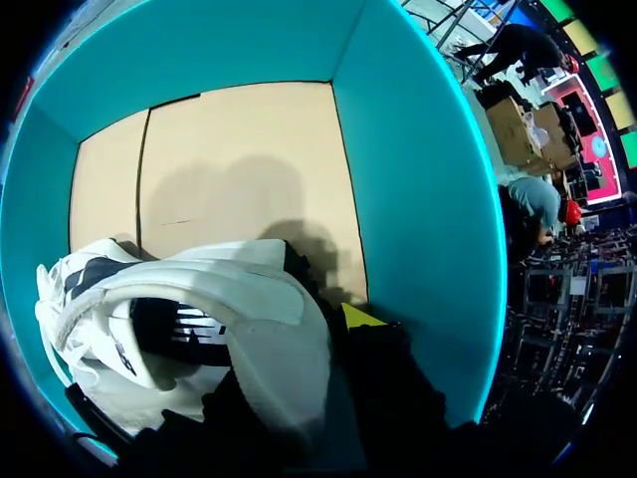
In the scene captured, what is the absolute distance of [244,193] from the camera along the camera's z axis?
0.555ft

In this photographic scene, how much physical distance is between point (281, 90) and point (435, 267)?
0.21 meters

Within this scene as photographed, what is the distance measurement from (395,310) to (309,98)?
0.697 feet

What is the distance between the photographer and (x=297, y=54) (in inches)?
5.75

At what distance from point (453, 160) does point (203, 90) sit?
23.0 cm

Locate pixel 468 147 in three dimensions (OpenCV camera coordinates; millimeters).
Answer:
(58, -33, 65)

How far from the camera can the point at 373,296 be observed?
0.576 ft

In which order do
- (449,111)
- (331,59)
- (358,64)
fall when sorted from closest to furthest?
(449,111) < (358,64) < (331,59)

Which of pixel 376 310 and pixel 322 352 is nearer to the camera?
pixel 322 352

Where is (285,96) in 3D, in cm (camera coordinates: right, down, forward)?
(-3.9, -13.7, 18.3)

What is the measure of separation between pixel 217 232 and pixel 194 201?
0.116ft

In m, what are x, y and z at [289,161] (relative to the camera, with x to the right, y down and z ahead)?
(-0.030, -0.060, 0.179)

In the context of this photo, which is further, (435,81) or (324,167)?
(324,167)

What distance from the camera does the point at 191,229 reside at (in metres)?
0.16

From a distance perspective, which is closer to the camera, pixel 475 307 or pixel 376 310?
pixel 475 307

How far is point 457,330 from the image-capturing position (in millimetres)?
80

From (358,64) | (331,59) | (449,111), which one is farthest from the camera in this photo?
(331,59)

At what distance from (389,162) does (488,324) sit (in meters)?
0.11

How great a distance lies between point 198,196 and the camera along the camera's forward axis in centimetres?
15.9

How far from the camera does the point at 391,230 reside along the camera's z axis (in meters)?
0.14

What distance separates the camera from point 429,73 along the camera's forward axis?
71 mm

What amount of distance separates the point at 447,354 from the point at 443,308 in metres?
0.03

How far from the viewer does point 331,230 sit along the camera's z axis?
0.600ft
